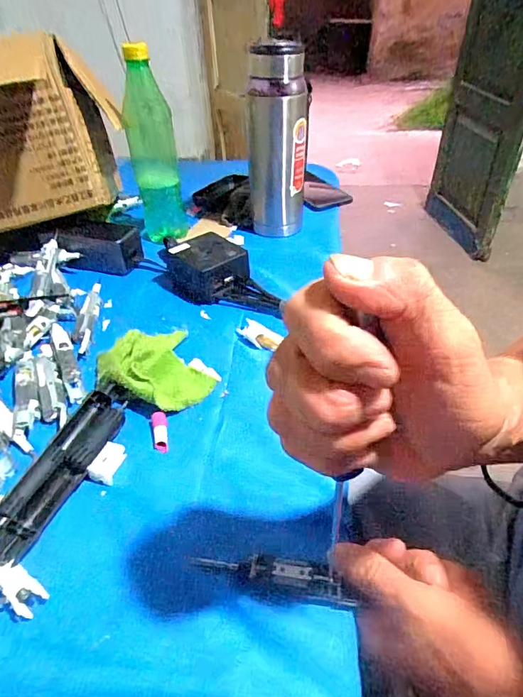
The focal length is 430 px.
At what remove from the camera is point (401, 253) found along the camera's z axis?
5.630ft

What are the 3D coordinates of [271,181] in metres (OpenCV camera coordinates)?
(0.014, -0.239, 0.620)

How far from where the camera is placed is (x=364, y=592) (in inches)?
10.23

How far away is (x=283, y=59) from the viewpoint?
0.502 m

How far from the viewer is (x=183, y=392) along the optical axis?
40.0 centimetres

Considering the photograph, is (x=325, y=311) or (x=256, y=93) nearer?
(x=325, y=311)

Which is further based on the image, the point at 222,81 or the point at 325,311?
the point at 222,81

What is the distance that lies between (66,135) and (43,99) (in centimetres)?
4.1

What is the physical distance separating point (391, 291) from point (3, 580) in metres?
0.288

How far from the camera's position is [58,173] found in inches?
20.69

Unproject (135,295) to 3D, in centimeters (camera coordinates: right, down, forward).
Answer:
(-15.7, -6.6, 54.0)

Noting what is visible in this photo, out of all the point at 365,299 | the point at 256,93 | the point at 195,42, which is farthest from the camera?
the point at 195,42

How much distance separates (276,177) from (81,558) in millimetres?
525

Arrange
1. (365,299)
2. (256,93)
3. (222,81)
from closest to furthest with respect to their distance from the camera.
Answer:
(365,299) → (256,93) → (222,81)

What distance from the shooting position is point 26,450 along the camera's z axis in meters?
0.355

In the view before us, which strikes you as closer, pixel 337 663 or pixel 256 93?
pixel 337 663

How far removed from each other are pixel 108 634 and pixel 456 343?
0.256 m

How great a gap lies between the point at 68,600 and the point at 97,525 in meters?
0.049

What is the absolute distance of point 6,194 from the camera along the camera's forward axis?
52.3 centimetres

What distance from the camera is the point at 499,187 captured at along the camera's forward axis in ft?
5.386

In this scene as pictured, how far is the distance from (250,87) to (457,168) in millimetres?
1382

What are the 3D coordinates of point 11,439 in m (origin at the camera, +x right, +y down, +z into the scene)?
(-0.207, 0.075, 0.359)

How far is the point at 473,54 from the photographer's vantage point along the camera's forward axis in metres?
1.555
